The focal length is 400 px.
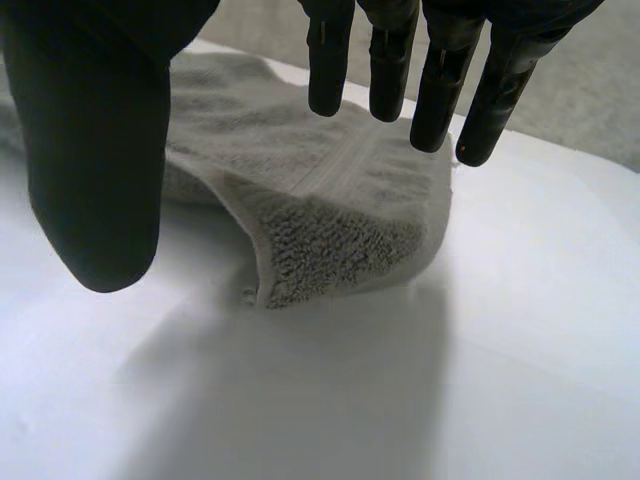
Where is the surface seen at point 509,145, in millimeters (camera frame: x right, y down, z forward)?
(267, -126, 542)

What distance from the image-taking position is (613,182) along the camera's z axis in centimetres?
50.7

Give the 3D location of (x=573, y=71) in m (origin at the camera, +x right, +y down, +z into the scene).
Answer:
(0.377, -0.243, 0.572)

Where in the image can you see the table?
[499,350]

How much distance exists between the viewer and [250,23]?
662 millimetres

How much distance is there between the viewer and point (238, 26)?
670 millimetres

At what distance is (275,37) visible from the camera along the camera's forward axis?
663mm

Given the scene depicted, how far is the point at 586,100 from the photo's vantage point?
0.584 meters

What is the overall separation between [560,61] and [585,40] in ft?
0.120

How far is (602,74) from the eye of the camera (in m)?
0.565

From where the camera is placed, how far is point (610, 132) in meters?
0.595

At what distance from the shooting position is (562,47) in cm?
56.3
